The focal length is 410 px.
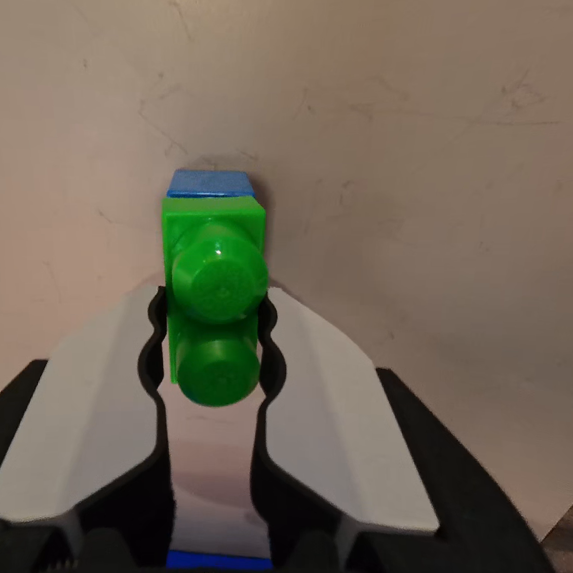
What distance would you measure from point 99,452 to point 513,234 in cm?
20.8

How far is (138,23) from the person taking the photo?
0.150m

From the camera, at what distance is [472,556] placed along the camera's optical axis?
0.061 m

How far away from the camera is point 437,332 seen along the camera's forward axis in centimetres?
23.4

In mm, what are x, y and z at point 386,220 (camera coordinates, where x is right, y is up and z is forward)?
(42, 28, 201)

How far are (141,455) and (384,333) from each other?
0.587ft

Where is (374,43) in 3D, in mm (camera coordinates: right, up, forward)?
(30, 89, 170)

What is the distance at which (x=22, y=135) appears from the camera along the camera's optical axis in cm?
15.6

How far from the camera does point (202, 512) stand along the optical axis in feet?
0.893

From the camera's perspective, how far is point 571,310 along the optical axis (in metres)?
0.240

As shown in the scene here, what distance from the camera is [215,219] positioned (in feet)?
0.396

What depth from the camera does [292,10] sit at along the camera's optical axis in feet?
0.522

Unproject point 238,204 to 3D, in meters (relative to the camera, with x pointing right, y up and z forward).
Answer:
(-0.016, 0.025, 0.129)

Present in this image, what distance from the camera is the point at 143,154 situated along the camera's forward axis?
16.8 cm
